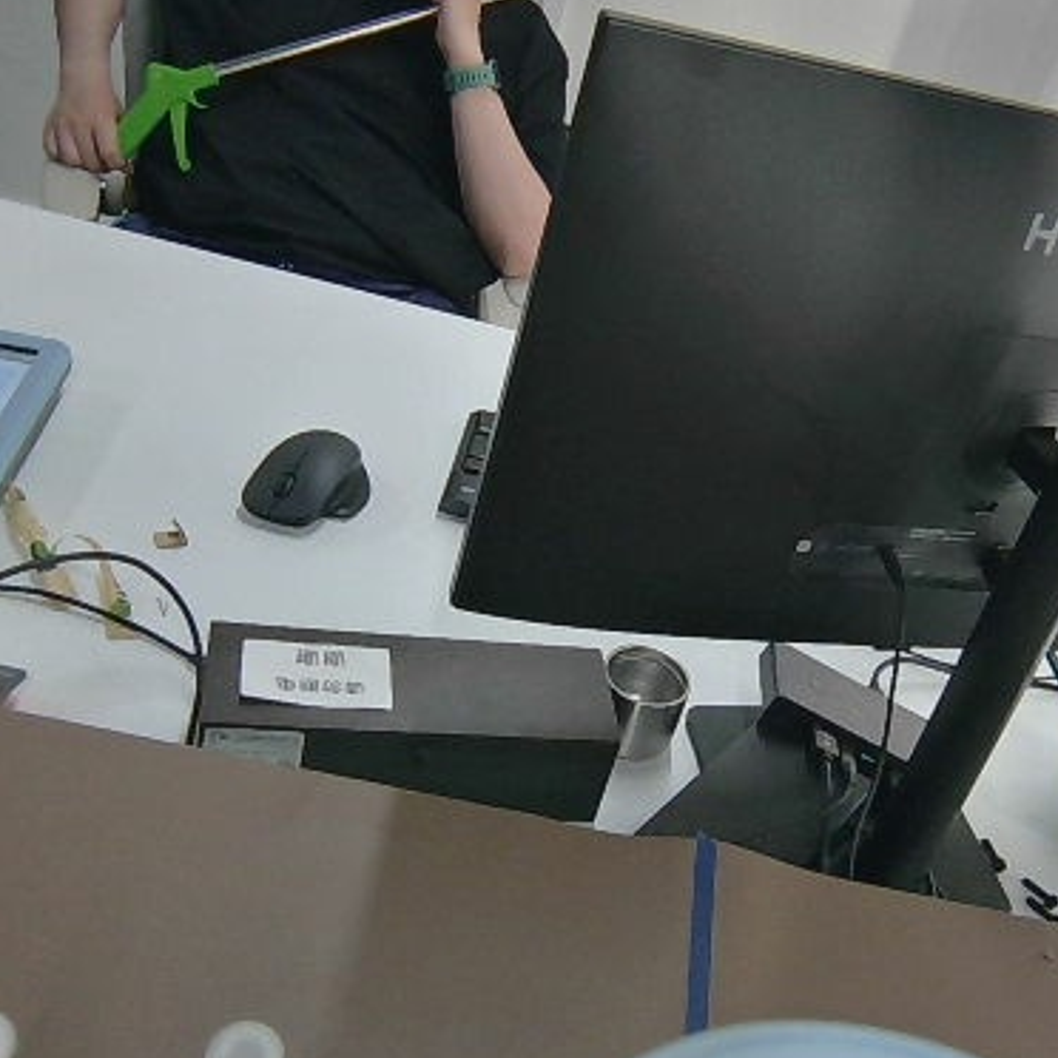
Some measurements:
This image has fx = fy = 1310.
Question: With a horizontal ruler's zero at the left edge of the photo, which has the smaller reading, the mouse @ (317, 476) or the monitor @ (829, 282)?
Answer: the mouse

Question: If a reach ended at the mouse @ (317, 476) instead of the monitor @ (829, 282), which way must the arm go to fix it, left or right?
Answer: right

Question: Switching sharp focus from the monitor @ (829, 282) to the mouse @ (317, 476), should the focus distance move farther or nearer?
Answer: farther

